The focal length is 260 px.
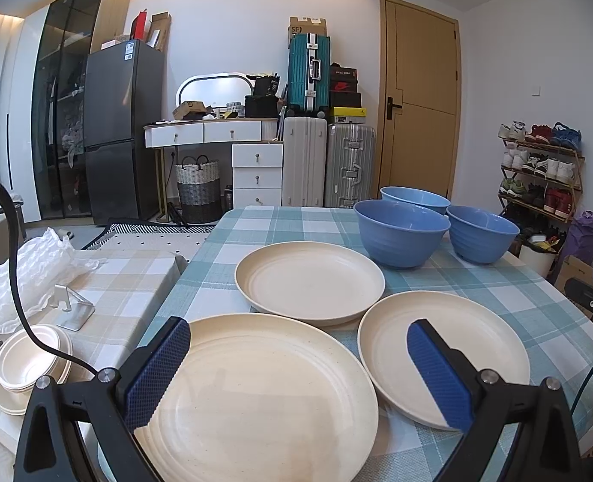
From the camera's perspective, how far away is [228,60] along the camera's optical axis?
6.403 feet

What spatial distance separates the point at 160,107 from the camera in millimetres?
2068

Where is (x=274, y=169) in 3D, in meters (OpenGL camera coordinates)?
(-0.190, 0.628, -2.242)

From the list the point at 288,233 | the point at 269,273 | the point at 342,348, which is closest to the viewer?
the point at 342,348

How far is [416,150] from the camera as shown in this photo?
2387 mm

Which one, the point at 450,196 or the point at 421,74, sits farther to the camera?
the point at 450,196

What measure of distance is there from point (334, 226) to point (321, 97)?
5.988ft

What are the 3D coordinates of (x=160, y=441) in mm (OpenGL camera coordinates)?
(-114, -169, -149)

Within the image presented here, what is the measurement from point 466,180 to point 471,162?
0.209 meters

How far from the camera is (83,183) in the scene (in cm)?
189.2

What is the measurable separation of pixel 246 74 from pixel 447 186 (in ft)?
7.930

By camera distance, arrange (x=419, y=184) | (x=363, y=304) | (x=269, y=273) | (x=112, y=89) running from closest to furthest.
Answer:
(x=363, y=304) < (x=269, y=273) < (x=112, y=89) < (x=419, y=184)

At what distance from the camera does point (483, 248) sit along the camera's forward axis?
460 millimetres

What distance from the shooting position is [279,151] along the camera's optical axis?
216.8cm

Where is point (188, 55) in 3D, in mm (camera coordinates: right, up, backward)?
(-1017, 1758, -1868)

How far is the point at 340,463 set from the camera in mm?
153

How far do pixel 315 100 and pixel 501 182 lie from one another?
76.28 inches

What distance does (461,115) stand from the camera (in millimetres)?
2271

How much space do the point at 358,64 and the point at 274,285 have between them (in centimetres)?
245.5

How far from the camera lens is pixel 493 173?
199.2cm

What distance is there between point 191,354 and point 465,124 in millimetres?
3137

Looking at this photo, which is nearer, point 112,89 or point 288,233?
point 288,233

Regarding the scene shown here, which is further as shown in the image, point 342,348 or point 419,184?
point 419,184
